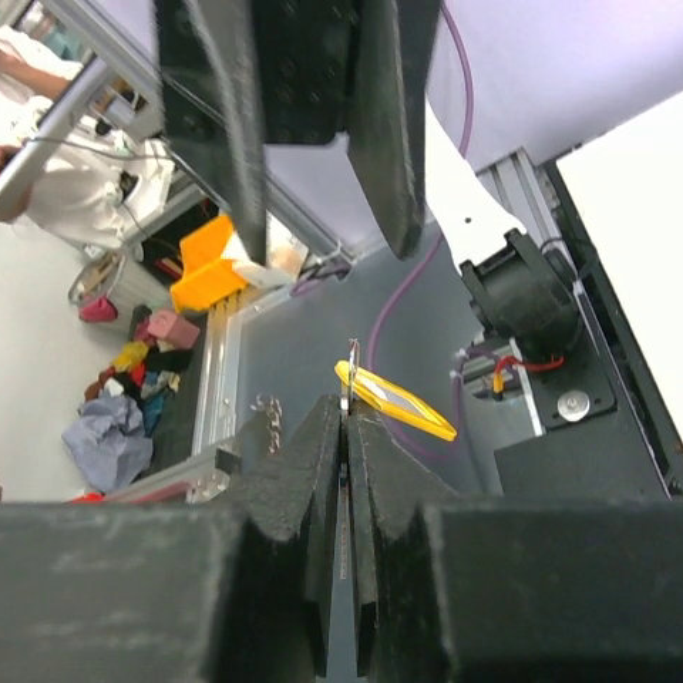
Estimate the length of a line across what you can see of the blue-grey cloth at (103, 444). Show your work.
Actual size ≈ 28.8 cm
Opposite edges: (76, 460), (142, 424)
Apparent size = √((142 − 76)² + (460 − 424)²) = 75 px
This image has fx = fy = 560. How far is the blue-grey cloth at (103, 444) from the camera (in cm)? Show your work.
Distance = focal length × actual size ÷ apparent size = 560 × 28.8 ÷ 75 = 215.0 cm
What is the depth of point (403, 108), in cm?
14.5
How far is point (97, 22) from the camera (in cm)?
53.7
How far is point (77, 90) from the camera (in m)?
0.750
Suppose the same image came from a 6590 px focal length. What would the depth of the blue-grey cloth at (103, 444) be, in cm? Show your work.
Distance = focal length × actual size ÷ apparent size = 6590 × 28.8 ÷ 75 = 2530.6 cm
